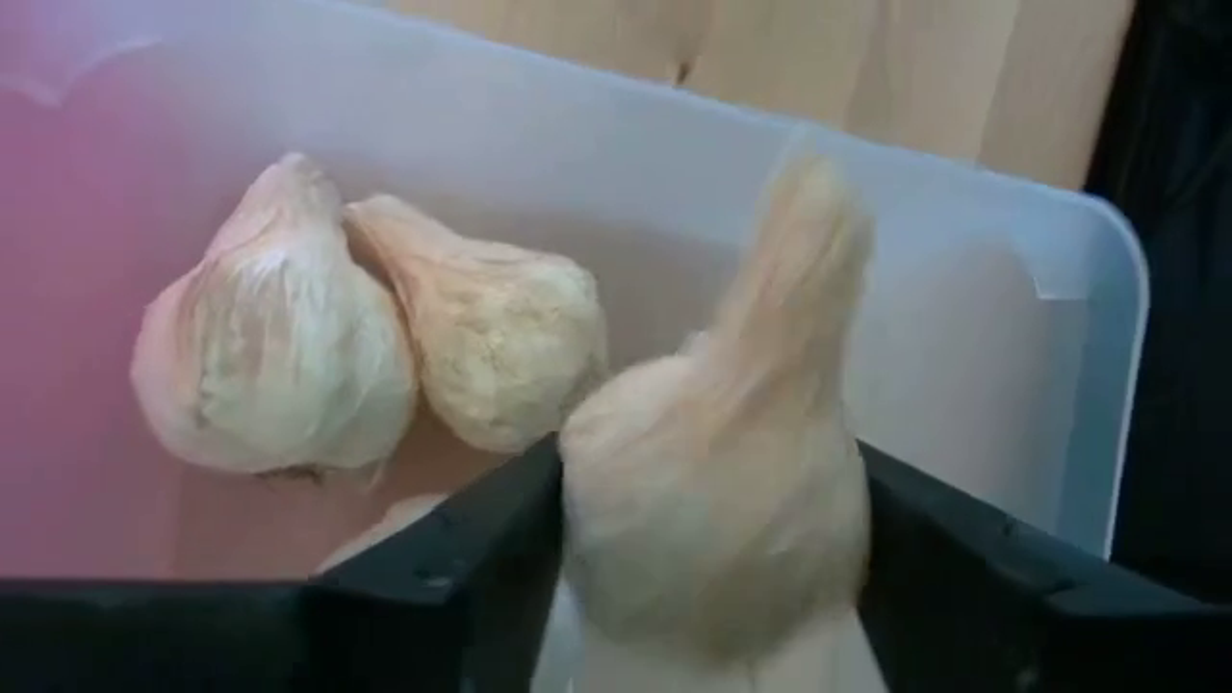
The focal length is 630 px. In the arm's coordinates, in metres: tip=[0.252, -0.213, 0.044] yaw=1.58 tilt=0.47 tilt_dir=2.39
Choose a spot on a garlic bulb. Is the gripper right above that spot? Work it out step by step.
Garlic bulb: at (497, 299)
Going straight down, the gripper lands at: (679, 461)
Offset right in the picture ~ -0.030 m
Offset up in the picture ~ 0.028 m
Picture right, in the arm's axes = (cos(yaw), sin(yaw)) = (cos(1.58), sin(1.58)) = (-0.009, 1.000)
Picture up, in the arm's axes = (-sin(yaw), cos(yaw)) = (-1.000, -0.009)
Move = offset right * picture right + offset up * picture up = -0.030 * (-0.009, 1.000) + 0.028 * (-1.000, -0.009) = (-0.028, -0.030) m
New position = tip + move = (0.252, -0.213) + (-0.028, -0.030) = (0.224, -0.243) m
Distance to move = sqrt((-0.028)**2 + (-0.030)**2) = 0.041 m
Lined up (within 0.02 m)? 0.041 >= 0.02, so no
